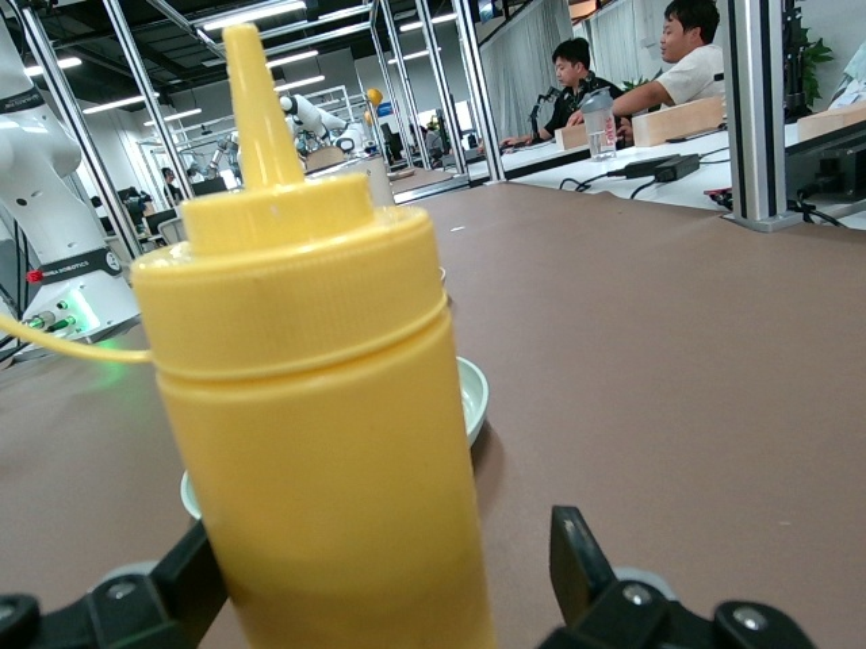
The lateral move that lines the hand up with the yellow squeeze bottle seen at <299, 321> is 0.5 in left.
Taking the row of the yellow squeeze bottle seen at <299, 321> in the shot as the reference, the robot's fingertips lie below it.
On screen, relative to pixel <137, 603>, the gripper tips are higher.
